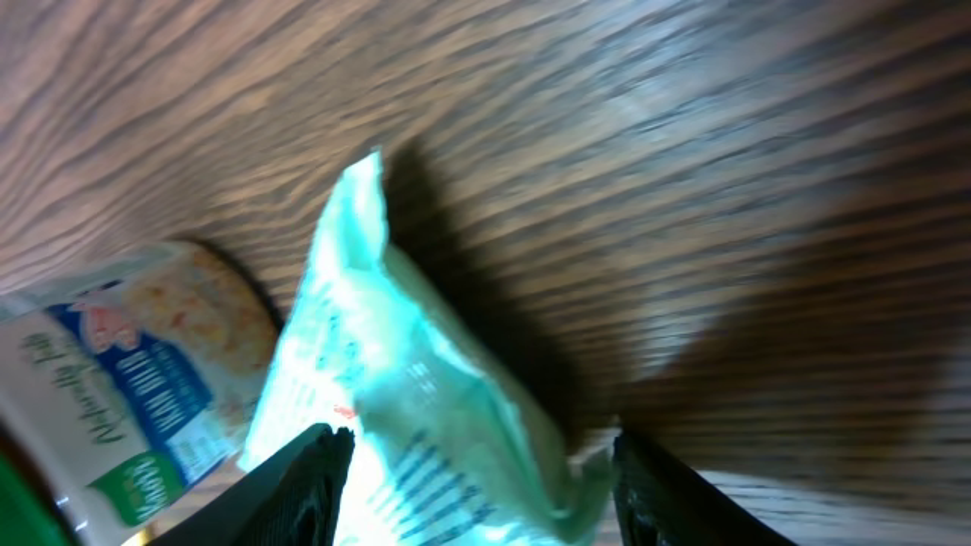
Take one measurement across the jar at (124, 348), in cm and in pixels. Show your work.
Actual size ≈ 5.9 cm
Opposite edges: (84, 272), (195, 483)
Size in the image = √((195 - 84)² + (483 - 272)²) = 238 px
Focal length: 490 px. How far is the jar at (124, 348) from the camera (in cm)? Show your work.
Distance from the camera = focal length × actual size / size in the image = 490 × 5.9 / 238 = 12.1 cm
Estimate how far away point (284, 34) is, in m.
0.098
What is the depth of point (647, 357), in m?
0.087
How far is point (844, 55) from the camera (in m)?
0.058
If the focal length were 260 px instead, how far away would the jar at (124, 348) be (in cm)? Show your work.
Distance from the camera = focal length × actual size / size in the image = 260 × 5.9 / 238 = 6.4 cm
